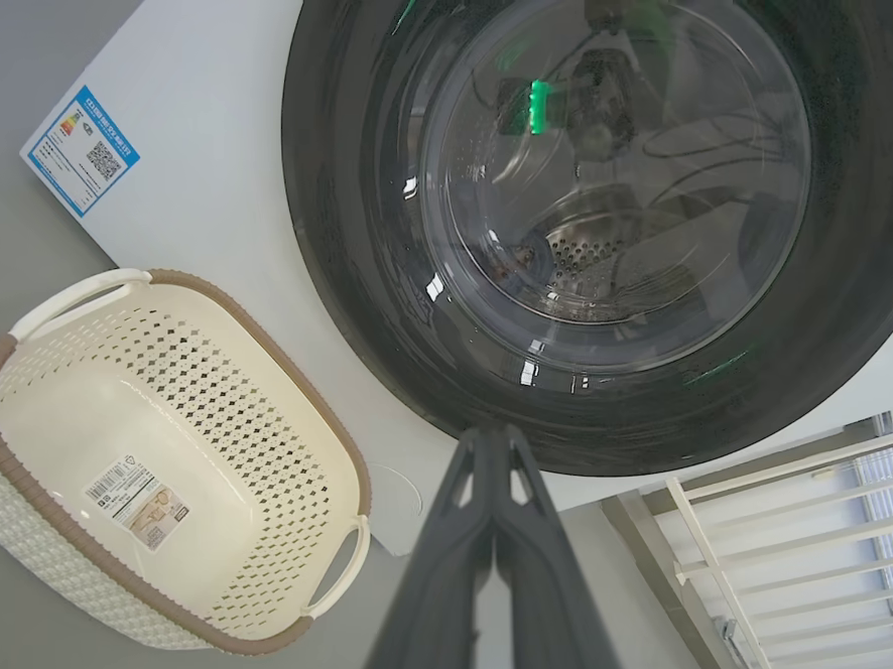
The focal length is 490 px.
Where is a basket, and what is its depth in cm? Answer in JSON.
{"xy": [155, 464], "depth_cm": 45.0}
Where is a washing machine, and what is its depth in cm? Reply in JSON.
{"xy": [652, 228], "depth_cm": 40.9}
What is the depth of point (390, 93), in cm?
34.6
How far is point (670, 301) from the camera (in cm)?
42.5
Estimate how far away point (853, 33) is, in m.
0.282
